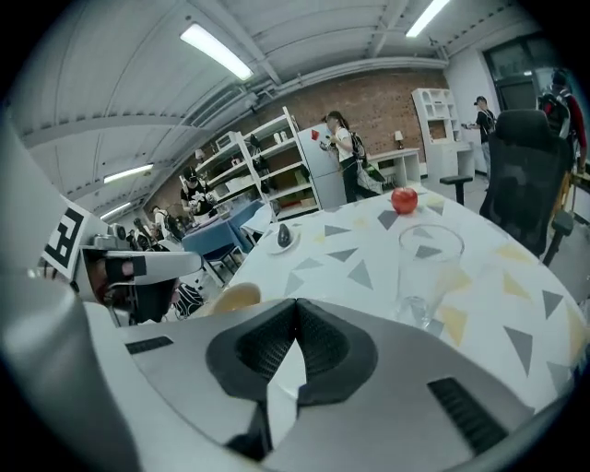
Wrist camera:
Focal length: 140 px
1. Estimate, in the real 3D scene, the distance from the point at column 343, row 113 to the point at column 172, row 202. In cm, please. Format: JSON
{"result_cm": 604}
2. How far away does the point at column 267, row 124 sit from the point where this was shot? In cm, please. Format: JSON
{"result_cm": 206}
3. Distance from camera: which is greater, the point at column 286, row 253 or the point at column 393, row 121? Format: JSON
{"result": "point at column 393, row 121"}
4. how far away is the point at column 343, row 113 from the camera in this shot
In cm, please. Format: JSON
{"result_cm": 221}
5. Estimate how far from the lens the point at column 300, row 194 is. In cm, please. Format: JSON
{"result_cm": 300}
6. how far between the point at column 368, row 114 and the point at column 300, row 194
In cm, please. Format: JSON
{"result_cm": 218}
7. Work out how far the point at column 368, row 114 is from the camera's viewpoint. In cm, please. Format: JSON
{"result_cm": 211}
